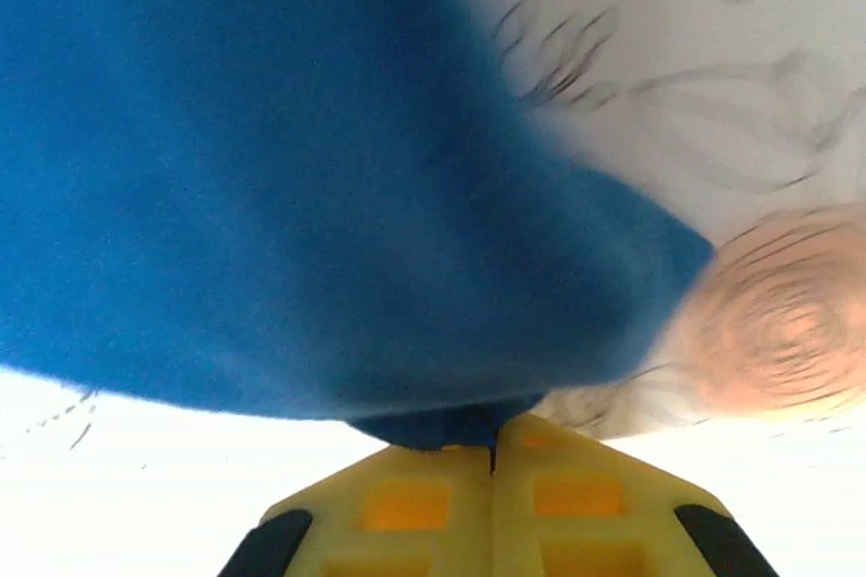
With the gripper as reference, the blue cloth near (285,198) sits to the left.
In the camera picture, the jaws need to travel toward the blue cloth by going up.
